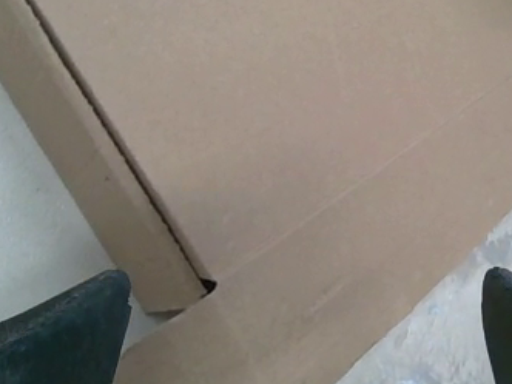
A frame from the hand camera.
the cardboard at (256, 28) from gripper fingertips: 13 cm
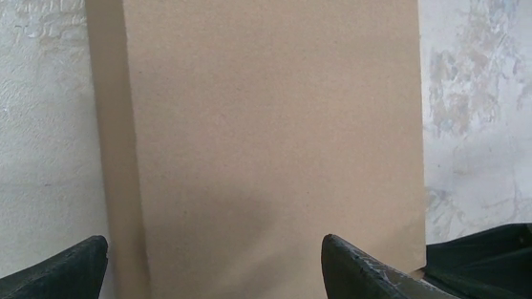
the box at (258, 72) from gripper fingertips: 8 cm
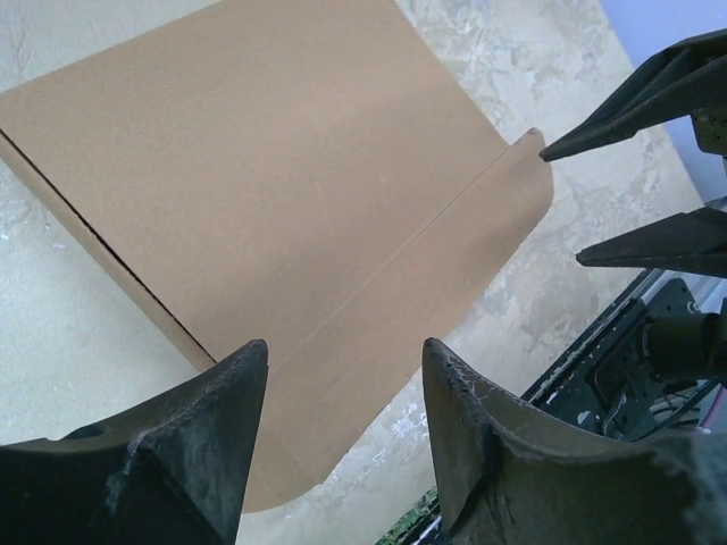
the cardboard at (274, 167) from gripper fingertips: 14 cm
